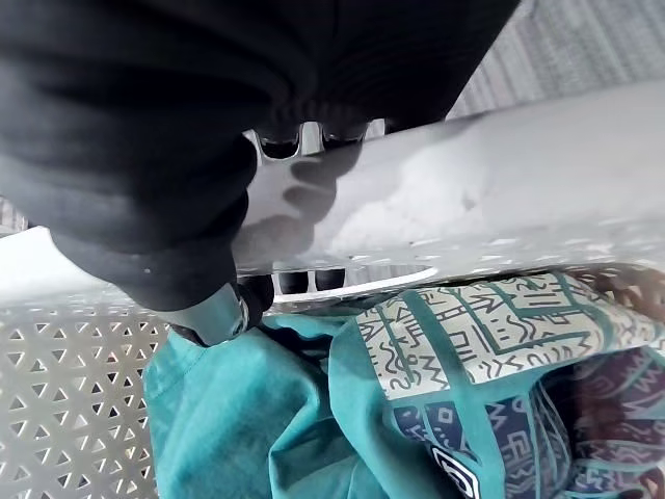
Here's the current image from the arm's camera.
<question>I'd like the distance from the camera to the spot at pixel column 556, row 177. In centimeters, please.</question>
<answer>6.1cm.</answer>
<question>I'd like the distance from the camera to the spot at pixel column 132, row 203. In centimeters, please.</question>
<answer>4.5cm.</answer>
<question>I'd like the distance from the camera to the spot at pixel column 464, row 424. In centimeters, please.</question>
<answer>10.4cm.</answer>
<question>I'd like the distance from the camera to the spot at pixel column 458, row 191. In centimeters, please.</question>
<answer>6.6cm.</answer>
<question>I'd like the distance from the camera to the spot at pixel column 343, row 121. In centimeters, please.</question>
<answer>7.0cm.</answer>
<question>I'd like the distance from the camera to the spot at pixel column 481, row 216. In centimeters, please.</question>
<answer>6.7cm.</answer>
